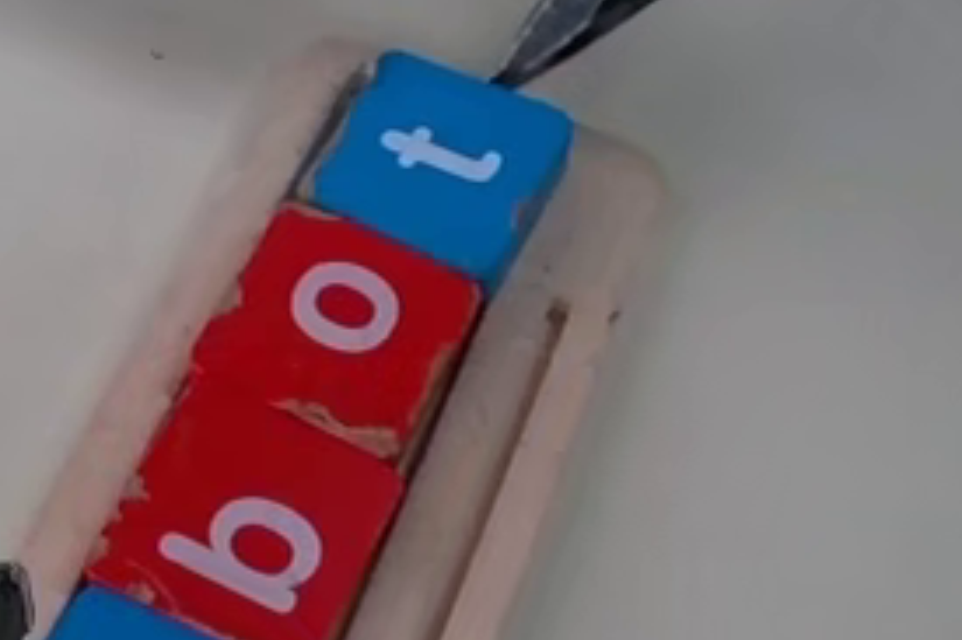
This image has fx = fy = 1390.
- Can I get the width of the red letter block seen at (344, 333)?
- ~3.1 centimeters.
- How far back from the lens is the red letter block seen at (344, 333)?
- ~19.1 centimeters.
